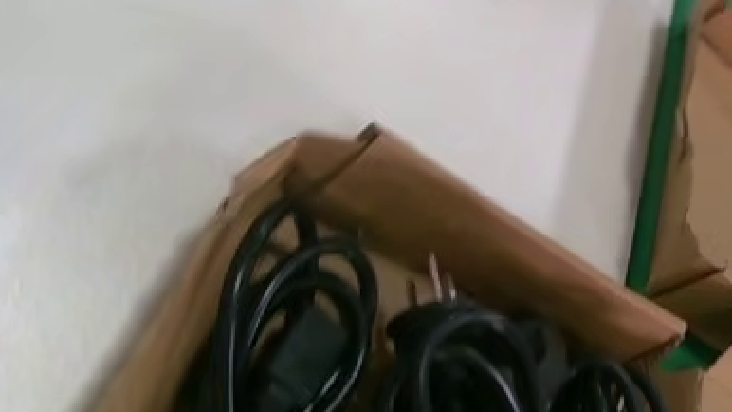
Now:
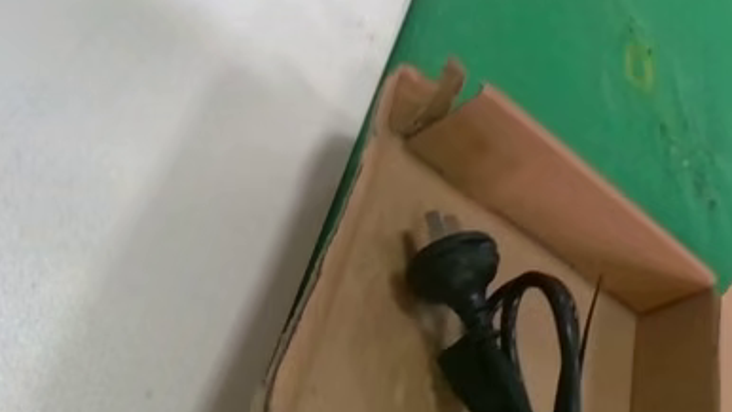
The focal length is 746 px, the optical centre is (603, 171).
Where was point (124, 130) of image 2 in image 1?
[581, 6]
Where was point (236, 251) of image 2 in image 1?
[630, 72]
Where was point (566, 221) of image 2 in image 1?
out of view
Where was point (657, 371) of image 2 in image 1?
out of view
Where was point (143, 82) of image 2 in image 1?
out of view
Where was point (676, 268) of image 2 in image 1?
out of view
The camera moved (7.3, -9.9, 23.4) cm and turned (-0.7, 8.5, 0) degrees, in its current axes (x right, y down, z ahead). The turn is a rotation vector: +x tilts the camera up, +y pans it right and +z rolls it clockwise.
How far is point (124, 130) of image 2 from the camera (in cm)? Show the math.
Match in image 1: (581, 6)
Lens distortion: small
Corrected for the turn = (581, 6) rotated by (0.7, -8.5, 0) degrees = (469, -6)
Parallax in x = 469 - 124 = 345 px
Pixels from centre = 469 - 603 = -134 px
Depth = (focal length * move right - pixels from centre * move ahead) / parallax = (746 * 7.3 - (-134) * 23.4) / 345 = (5445.8 - (-3135.6)) / 345 = 8581.4 / 345 = 24.9 cm
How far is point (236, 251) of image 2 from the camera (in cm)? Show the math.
Match in image 1: (630, 72)
Lens distortion: small
Corrected for the turn = (630, 72) rotated by (0.7, -8.5, 0) degrees = (519, 62)
Parallax in x = 519 - 236 = 283 px
Pixels from centre = 519 - 603 = -84 px
Depth = (focal length * move right - pixels from centre * move ahead) / parallax = (746 * 7.3 - (-84) * 23.4) / 283 = (5445.8 - (-1965.6)) / 283 = 7411.4 / 283 = 26.2 cm
